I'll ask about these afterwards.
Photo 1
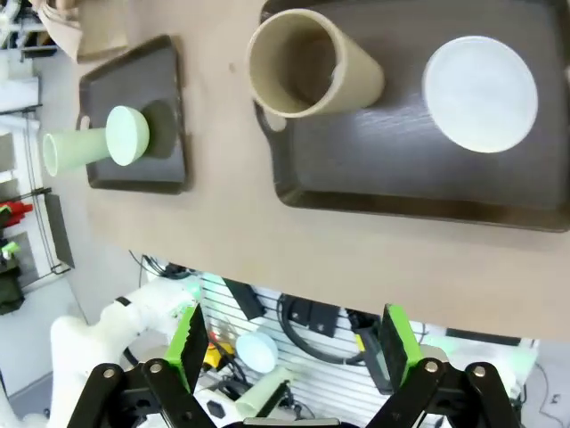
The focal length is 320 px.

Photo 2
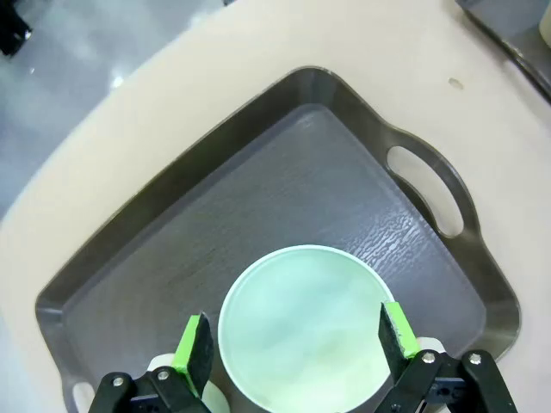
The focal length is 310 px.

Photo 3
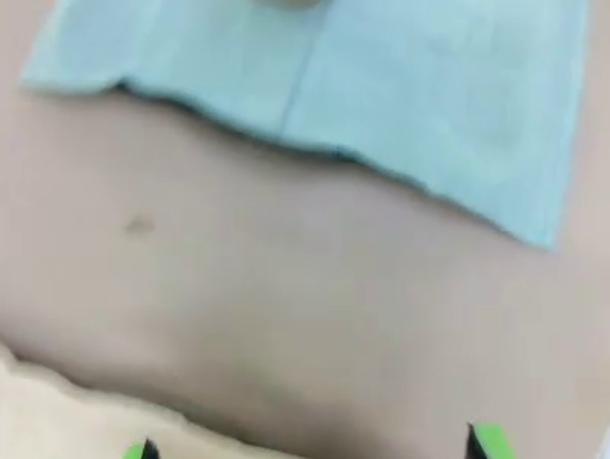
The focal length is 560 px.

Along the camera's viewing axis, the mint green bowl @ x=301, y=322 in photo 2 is 8.5 in out.
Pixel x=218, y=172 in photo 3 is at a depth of 13.5 in.
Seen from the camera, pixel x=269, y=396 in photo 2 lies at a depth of 7.0 in.
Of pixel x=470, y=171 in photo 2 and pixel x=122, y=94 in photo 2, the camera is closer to pixel x=470, y=171 in photo 2.
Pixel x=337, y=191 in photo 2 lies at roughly 9.6 in from the camera.
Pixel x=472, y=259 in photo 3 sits 13.8 in from the camera.
